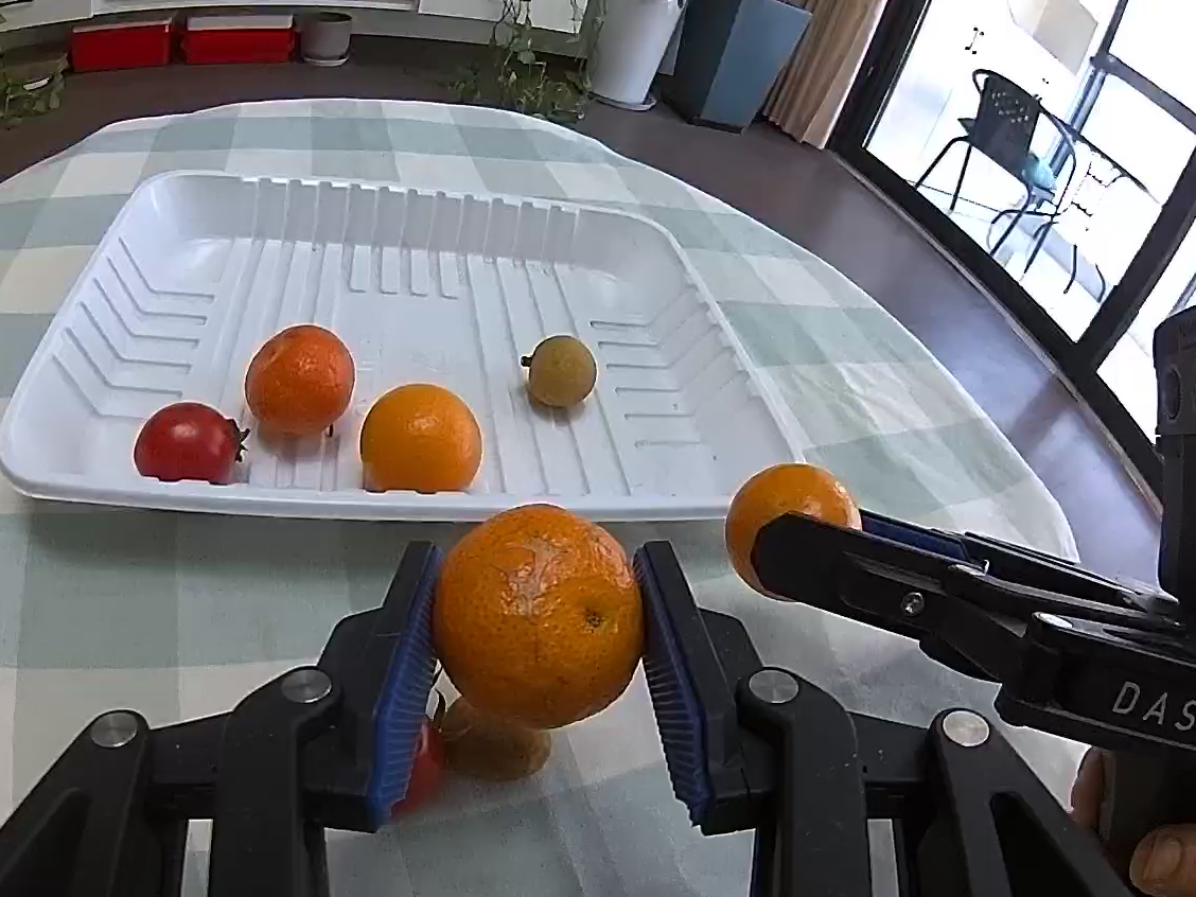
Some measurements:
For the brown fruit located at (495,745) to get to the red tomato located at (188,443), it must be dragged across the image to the left.
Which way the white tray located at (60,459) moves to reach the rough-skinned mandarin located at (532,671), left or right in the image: right.
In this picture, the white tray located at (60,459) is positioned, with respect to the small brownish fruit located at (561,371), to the left.
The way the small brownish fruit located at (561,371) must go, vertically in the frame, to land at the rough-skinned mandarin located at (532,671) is down.
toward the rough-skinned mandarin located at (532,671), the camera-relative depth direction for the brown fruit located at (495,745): closer
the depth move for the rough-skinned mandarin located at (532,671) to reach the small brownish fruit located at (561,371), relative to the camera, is farther
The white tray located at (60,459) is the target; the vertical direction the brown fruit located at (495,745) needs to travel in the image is up.
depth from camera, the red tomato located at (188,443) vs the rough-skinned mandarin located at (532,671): farther
